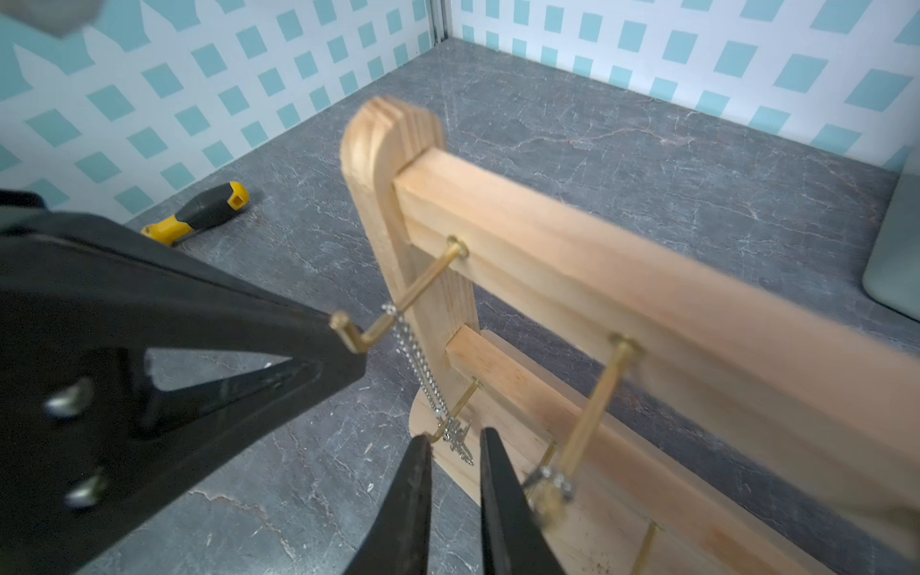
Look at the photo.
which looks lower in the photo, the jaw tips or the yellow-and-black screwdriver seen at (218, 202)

The jaw tips

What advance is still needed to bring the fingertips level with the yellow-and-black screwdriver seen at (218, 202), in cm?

About 28.2 centimeters

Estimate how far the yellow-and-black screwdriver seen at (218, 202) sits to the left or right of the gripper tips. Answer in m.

Left by 0.256 meters

